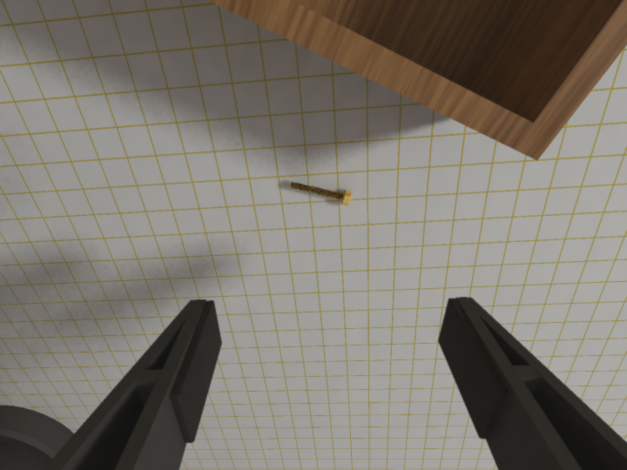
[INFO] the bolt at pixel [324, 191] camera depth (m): 0.16
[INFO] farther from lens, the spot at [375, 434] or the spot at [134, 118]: spot at [375, 434]
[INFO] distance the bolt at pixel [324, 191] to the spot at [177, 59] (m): 0.08
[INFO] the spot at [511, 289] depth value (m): 0.19
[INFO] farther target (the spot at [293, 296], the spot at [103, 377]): spot at [103, 377]
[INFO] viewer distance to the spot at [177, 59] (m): 0.14
